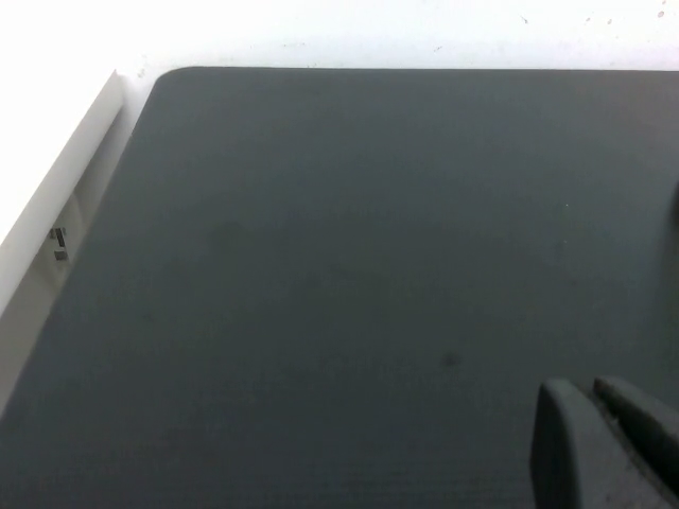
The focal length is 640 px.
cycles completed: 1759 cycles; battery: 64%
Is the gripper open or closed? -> It looks closed or nearly closed
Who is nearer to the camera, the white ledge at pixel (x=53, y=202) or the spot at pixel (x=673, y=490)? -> spot at pixel (x=673, y=490)
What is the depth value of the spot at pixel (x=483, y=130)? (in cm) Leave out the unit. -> 46.5
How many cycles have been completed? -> 1759 cycles
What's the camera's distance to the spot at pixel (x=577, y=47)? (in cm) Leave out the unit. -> 54.0
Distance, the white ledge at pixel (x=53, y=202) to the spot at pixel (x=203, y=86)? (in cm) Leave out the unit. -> 16.0
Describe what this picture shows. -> A mostly bare, dark grey flat surface with white edging along the top and left, and the tips of a dark gripper at the lower right.
